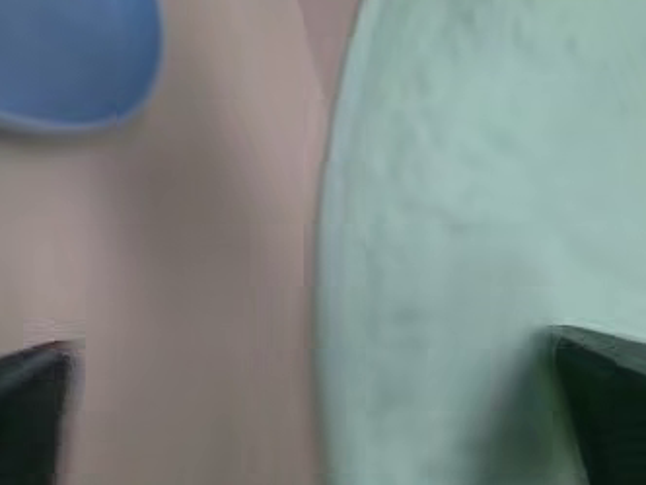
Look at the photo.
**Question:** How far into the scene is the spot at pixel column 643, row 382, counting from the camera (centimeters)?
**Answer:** Maybe 8.3 cm.

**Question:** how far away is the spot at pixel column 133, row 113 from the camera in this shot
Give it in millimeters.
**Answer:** It's 306 mm away.

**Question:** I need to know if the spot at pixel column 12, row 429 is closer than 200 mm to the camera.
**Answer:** yes

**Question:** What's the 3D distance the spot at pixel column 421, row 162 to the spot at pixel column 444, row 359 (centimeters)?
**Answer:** 2.4 cm

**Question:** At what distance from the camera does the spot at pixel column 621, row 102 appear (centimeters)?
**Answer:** 12.3 cm or so.

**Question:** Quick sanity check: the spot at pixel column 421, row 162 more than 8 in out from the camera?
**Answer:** no

